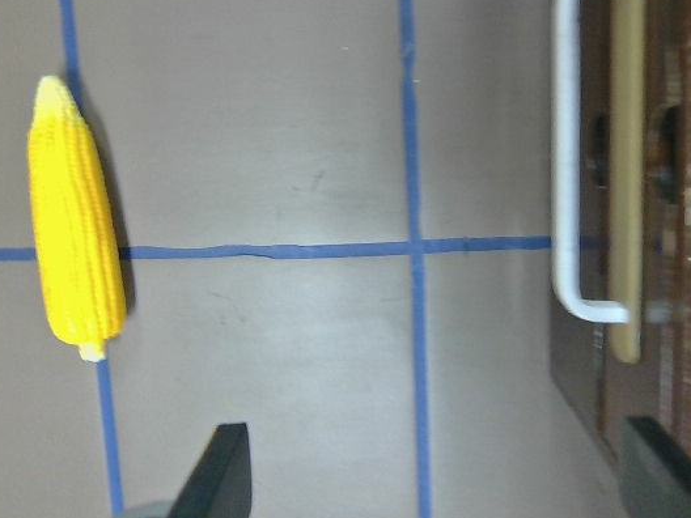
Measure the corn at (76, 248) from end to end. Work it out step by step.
True span ≈ 20.2 cm
Edges: (51, 76), (93, 360)
Span in pixels = √((93 − 51)² + (360 − 76)²) = 287 px
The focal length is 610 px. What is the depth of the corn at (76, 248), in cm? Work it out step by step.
Distance = focal length × true span / span in pixels = 610 × 20.2 / 287 = 42.9 cm
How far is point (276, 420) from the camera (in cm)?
47.0
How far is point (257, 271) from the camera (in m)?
0.455
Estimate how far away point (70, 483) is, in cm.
47.8
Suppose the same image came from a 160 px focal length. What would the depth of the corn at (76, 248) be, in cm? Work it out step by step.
Distance = focal length × true span / span in pixels = 160 × 20.2 / 287 = 11.3 cm
